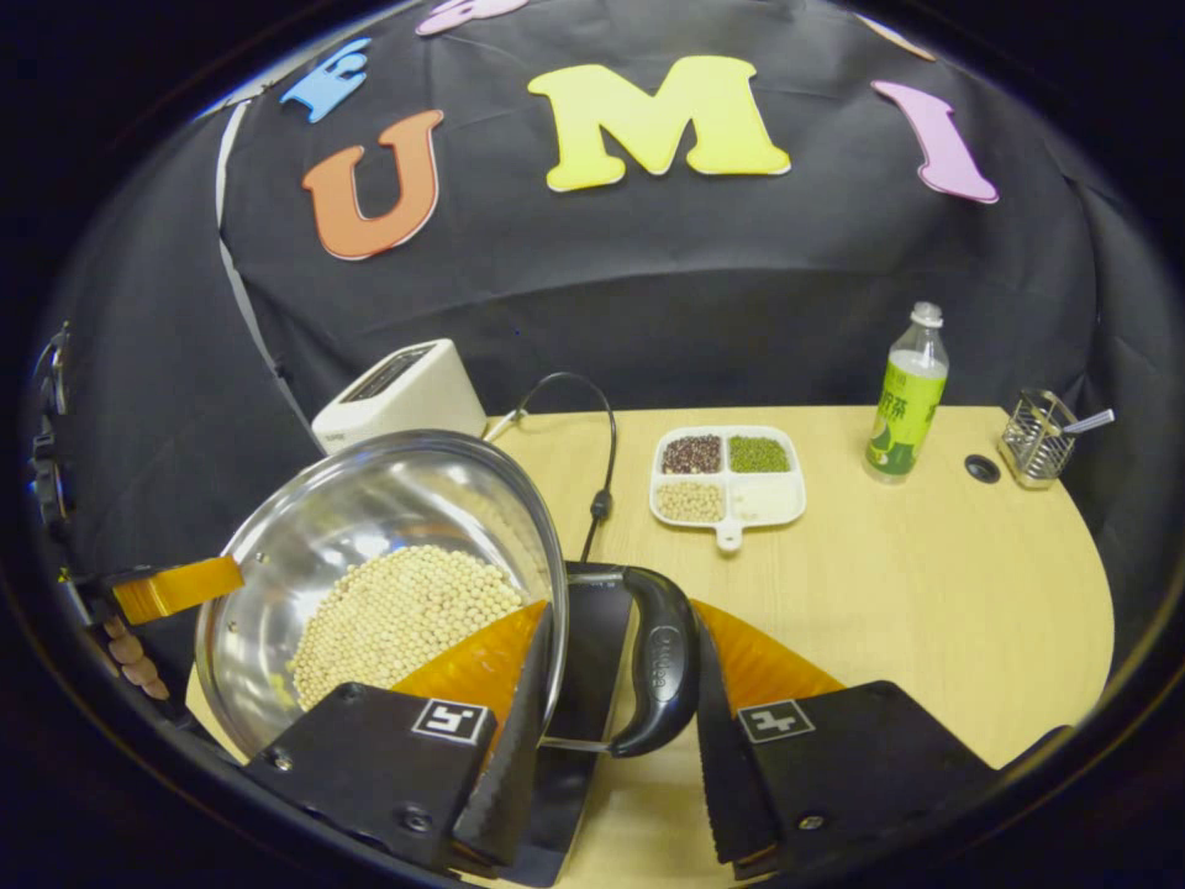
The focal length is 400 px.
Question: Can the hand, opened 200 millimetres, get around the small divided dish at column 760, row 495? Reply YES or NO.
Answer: YES

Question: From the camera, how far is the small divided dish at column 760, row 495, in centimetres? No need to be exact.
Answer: 38 centimetres, roughly.

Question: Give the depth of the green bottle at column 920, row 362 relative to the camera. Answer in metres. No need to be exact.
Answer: 0.28 metres or so.

